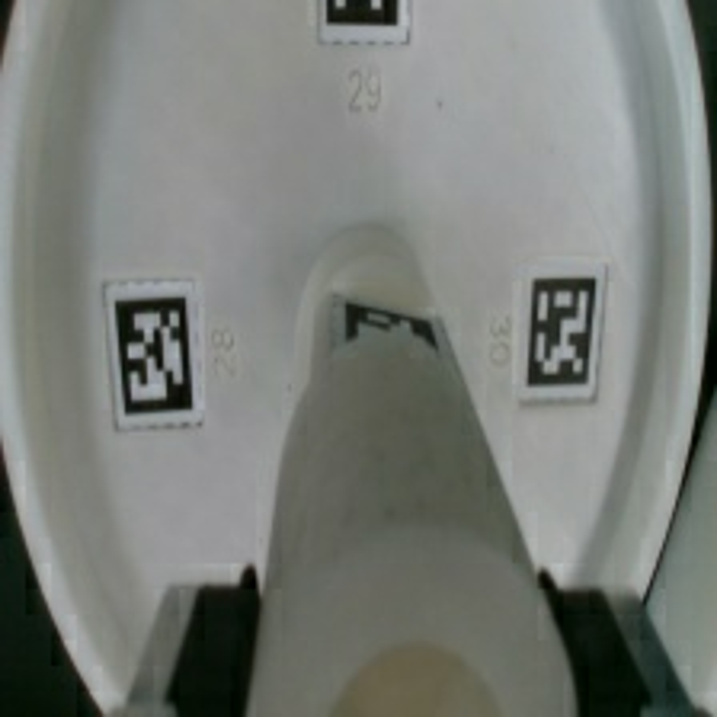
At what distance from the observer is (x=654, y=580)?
17.8cm

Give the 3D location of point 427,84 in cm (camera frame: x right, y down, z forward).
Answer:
(1.8, -4.3, 14.5)

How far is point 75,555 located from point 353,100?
0.111m

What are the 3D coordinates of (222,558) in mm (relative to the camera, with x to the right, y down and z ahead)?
(-46, 38, 164)

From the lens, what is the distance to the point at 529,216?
0.154 meters

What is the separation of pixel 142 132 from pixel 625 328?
14.9cm

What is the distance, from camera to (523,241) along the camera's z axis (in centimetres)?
15.5

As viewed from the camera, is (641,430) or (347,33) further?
(641,430)

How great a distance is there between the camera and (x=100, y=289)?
14.7cm

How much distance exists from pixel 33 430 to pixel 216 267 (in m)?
0.057

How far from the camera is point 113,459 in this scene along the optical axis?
0.508 ft

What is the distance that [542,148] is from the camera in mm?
151

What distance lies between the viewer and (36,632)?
0.167 metres

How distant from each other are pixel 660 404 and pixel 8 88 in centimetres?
19.8

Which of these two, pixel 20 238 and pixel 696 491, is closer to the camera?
pixel 20 238

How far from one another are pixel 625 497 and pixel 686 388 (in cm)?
2.7

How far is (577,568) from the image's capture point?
17.6cm

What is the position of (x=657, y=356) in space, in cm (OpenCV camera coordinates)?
(9.5, 0.1, 16.4)

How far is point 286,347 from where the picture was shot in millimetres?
155

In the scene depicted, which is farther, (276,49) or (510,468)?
(510,468)

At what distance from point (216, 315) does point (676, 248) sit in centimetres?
14.2
